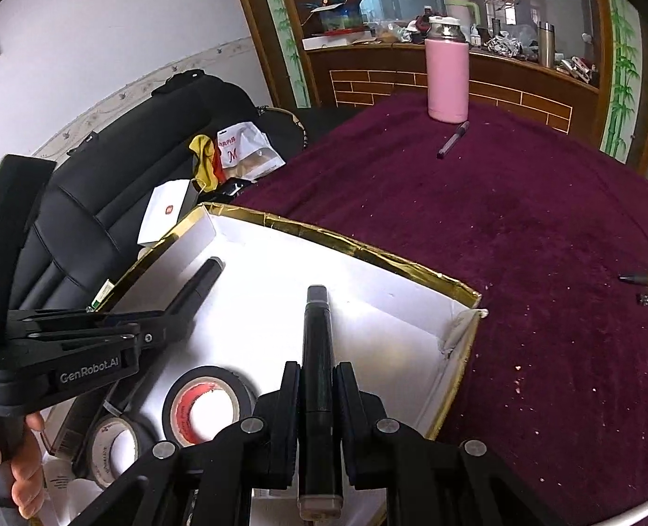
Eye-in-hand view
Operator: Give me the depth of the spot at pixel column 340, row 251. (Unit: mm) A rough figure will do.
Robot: 180
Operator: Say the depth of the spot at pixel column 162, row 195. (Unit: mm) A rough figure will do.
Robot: 838
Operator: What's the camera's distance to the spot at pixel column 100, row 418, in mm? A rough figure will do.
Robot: 132
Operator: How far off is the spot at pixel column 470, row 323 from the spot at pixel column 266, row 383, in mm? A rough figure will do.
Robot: 120
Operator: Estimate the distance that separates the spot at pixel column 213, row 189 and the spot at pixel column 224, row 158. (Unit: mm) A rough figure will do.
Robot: 129
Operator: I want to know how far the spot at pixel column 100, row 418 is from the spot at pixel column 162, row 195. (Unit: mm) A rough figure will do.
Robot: 871
